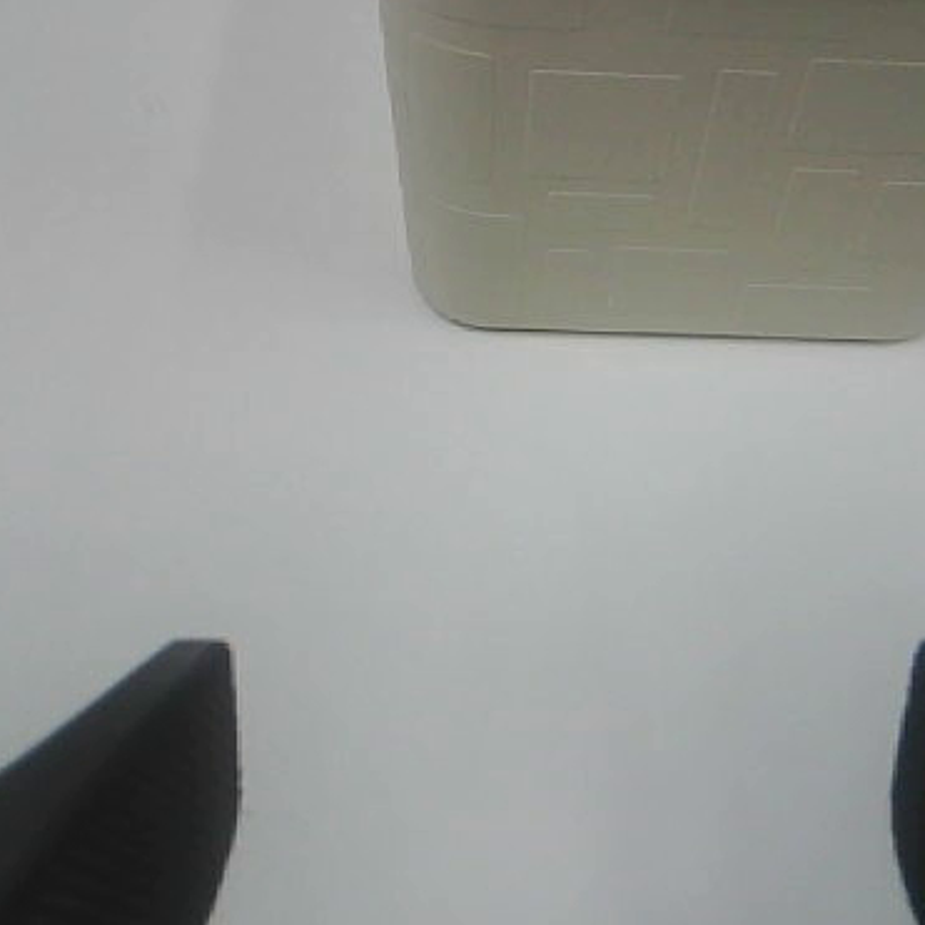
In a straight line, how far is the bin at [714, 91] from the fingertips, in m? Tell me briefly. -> Distance from the fingertips to the bin at [714, 91]: 0.243 metres.
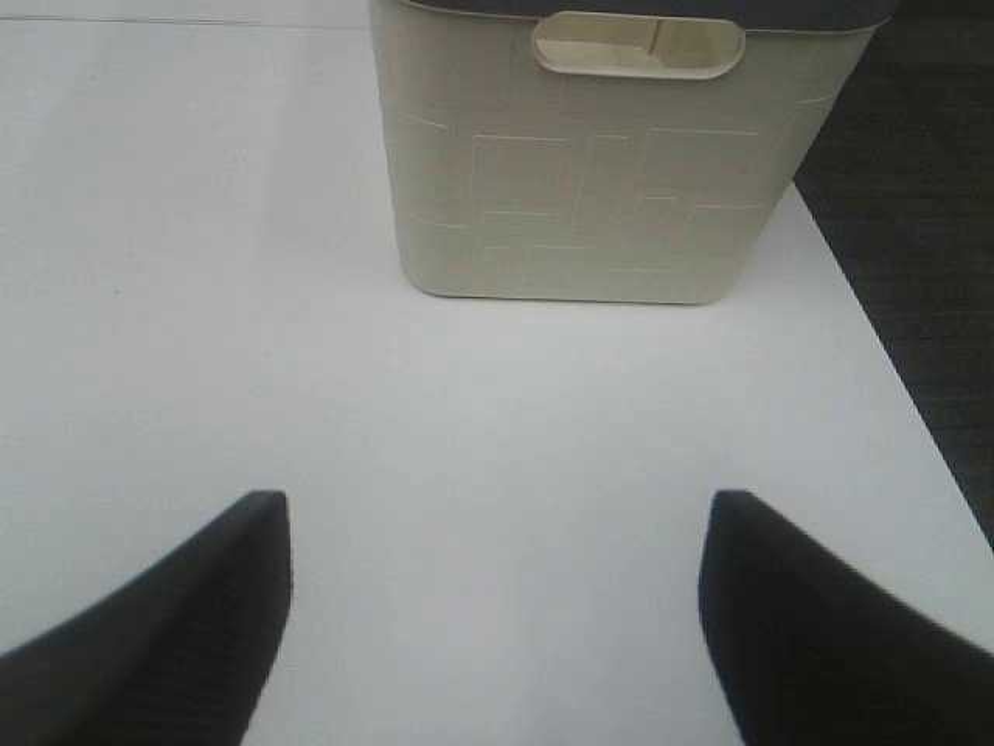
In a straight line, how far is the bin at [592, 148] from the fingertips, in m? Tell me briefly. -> Distance from the fingertips to the bin at [592, 148]: 0.243 metres.
